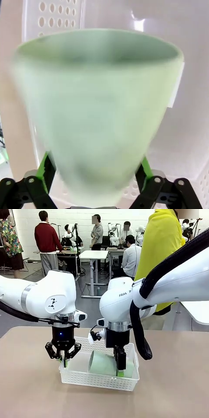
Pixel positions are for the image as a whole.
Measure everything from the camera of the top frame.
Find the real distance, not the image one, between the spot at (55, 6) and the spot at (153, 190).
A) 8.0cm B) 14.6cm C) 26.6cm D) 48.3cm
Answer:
B
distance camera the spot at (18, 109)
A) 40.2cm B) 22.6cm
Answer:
B
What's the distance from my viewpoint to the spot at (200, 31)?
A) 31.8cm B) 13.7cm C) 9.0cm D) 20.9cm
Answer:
B
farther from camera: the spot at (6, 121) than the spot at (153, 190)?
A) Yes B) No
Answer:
A
